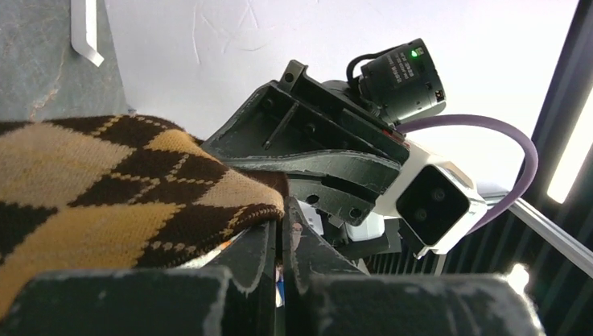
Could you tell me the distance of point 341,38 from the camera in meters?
0.689

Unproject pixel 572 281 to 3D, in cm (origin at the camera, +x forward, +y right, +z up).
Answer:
(228.5, 176.7, -72.6)

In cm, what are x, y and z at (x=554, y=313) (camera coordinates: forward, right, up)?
(240.4, 173.9, -98.1)

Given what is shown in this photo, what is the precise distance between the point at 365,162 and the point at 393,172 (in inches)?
0.76

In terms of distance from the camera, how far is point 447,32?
2.381ft

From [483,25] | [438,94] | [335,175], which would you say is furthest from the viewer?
[483,25]

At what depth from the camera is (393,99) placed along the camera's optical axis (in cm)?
27.4

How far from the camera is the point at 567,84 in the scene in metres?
1.809

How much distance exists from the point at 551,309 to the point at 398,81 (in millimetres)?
2855

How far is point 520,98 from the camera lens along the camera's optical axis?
845mm

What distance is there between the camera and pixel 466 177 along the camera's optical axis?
24.2 cm

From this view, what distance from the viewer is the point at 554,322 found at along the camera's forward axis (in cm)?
243.6

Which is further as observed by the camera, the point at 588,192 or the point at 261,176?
the point at 588,192

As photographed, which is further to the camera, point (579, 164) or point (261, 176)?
point (579, 164)

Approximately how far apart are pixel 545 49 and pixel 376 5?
42.5 centimetres

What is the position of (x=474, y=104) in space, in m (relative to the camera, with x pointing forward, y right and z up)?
(0.827, 0.419, 0.150)

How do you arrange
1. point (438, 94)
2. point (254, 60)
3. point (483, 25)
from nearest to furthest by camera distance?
point (438, 94)
point (254, 60)
point (483, 25)

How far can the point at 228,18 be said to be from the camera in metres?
0.631

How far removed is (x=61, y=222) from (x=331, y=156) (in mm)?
133

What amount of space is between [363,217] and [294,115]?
80mm

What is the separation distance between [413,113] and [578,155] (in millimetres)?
2077

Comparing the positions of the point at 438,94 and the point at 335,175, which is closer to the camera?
the point at 335,175

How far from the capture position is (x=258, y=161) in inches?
6.69
